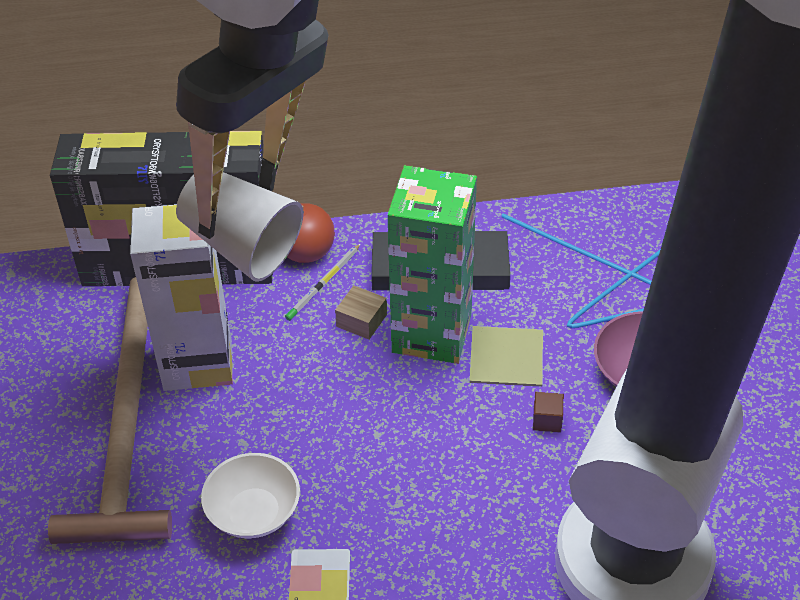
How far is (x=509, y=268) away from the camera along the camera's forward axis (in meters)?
1.410

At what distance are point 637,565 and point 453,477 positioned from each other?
0.710 ft

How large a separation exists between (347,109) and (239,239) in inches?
65.63

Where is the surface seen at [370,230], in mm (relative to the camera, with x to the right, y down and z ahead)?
(-34, -80, 1486)

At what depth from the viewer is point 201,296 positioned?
1.235 metres

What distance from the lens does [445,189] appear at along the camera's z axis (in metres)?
1.234

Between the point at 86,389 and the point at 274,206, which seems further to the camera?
the point at 86,389

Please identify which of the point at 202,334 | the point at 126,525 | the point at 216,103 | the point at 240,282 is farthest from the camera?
the point at 240,282

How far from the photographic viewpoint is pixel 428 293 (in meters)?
1.281

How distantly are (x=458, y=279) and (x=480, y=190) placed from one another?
1293mm

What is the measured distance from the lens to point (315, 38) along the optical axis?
3.346 ft

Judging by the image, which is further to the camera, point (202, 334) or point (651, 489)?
point (202, 334)

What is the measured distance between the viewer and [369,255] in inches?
57.46

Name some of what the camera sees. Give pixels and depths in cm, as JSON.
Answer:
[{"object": "bowl", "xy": [250, 495], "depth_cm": 124.2}, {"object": "pencil", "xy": [321, 283], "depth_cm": 142.1}]

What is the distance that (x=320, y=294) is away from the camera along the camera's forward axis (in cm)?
142.1

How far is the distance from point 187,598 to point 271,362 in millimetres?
281

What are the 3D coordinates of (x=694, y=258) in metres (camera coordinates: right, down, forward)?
(0.191, -0.027, 0.840)

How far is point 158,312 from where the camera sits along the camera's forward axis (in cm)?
124.5
